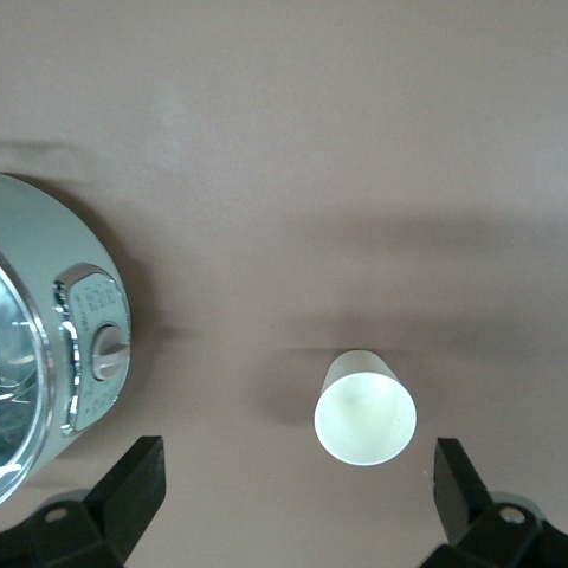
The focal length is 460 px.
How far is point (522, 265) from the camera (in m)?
0.407
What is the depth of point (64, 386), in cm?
29.5
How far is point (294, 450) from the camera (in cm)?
44.0
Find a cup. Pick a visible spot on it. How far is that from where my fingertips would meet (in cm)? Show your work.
Where the fingertips would meet: at (299, 462), depth: about 16.4 cm
Cup: at (380, 426), depth: about 34.8 cm
Ahead = object depth - fingertip depth = 34.8 - 16.4 = 18.4 cm
Right of the fingertips: about 5.0 cm
Down from the fingertips: about 4.2 cm
Total distance = sqrt(ahead^2 + right^2 + down^2) = sqrt(18.4^2 + 5.0^2 + 4.2^2) = 19.5 cm
